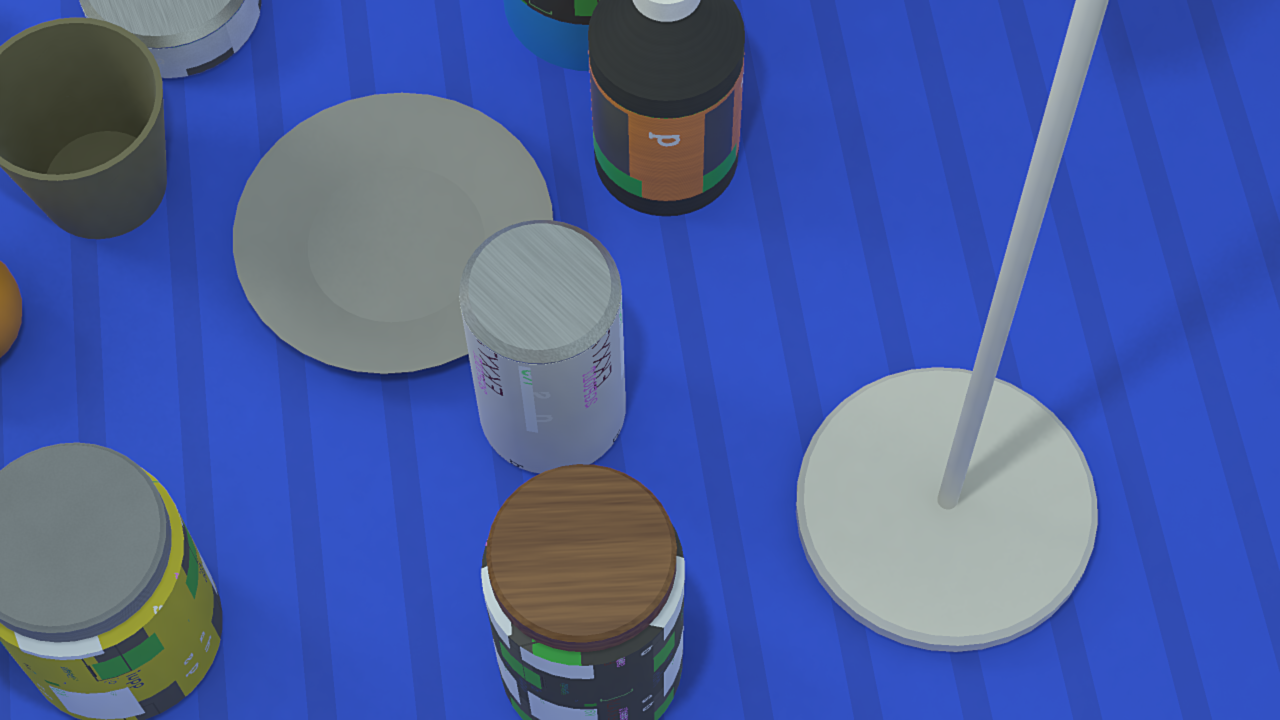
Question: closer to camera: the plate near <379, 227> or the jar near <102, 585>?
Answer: The jar

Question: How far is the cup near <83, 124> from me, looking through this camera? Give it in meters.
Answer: Around 1.098 m

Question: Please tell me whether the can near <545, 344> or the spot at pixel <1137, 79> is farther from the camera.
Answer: The spot at pixel <1137, 79>

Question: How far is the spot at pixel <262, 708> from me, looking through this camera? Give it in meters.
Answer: Around 0.983 m

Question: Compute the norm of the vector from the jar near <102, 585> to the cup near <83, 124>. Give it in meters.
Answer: Around 0.298 m

